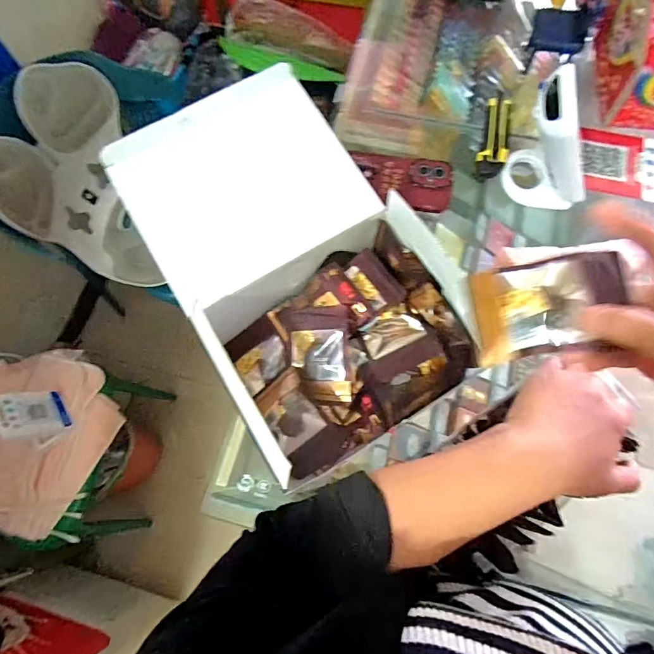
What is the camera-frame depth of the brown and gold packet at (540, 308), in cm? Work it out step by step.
Edges: (476, 319), (629, 290)
Real size across the view ≈ 11.1 cm
Size in pixels = √((629 − 476)² + (319 − 290)²) = 156 px
Focal length ≈ 410 px
Depth = focal length × real size / size in pixels = 410 × 11.1 / 156 = 29.2 cm
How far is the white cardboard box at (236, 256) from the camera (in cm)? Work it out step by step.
Edges: (211, 96), (413, 458)
Real size across the view ≈ 47.6 cm
Size in pixels = √((413 − 211)² + (458 − 96)²) = 415 px
Depth = focal length × real size / size in pixels = 410 × 47.6 / 415 = 47.0 cm
